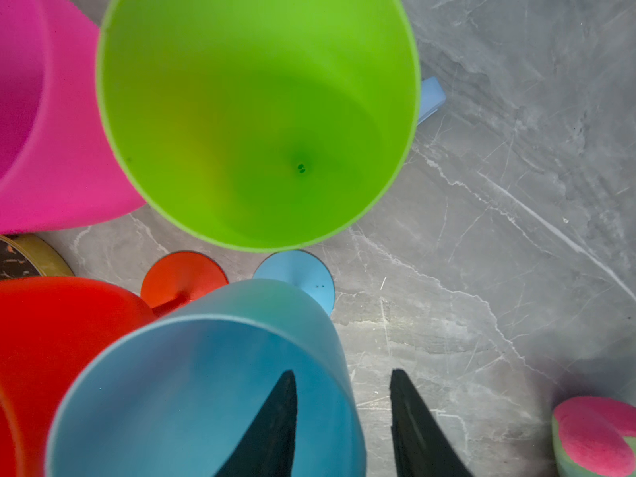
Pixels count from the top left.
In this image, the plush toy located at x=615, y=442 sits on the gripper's right.
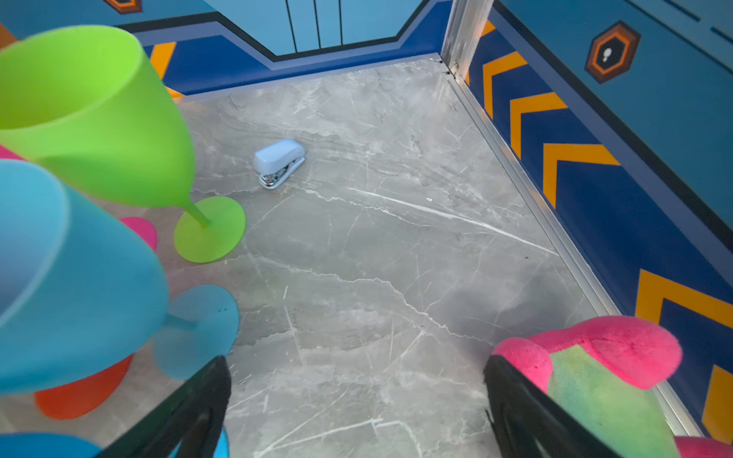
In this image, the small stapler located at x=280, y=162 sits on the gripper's left.
